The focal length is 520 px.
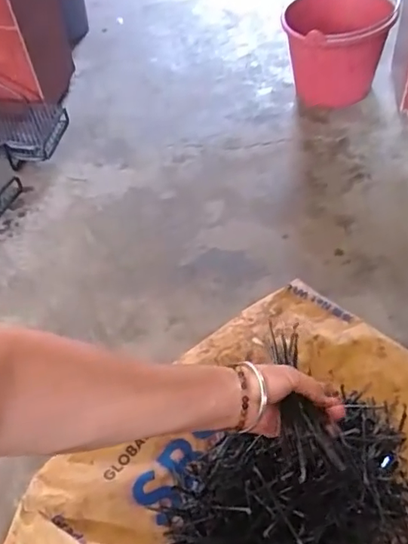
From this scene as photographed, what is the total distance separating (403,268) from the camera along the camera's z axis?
942 millimetres

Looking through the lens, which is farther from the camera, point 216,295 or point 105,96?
point 105,96

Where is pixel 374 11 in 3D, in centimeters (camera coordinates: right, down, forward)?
(42.3, -64.4, 129.8)

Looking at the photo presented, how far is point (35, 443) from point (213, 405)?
16.0 cm

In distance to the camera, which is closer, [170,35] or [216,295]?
[216,295]

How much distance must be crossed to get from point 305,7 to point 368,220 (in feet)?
2.02

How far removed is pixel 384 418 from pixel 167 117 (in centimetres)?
96.1

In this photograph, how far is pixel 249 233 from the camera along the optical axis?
102.6cm

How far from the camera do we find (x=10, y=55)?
4.139 ft

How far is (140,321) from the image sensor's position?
0.93m

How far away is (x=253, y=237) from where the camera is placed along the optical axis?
1.01 m

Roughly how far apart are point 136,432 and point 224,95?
1.19 meters

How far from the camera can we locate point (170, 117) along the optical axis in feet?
4.46

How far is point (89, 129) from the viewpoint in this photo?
1339mm

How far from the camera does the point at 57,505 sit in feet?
2.17

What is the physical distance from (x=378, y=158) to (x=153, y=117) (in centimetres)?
58.0

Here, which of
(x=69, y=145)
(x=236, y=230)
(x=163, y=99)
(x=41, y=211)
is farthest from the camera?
(x=163, y=99)

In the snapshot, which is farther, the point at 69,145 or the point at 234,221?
the point at 69,145

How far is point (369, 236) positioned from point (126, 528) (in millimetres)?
676

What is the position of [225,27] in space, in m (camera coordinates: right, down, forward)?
(0.067, -0.760, 1.641)

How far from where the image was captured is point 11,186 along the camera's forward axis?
1.13 meters

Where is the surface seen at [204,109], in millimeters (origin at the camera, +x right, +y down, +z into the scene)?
(3, -426, 1377)

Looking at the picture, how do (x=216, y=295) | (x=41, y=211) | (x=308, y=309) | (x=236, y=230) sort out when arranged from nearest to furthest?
(x=308, y=309) < (x=216, y=295) < (x=236, y=230) < (x=41, y=211)
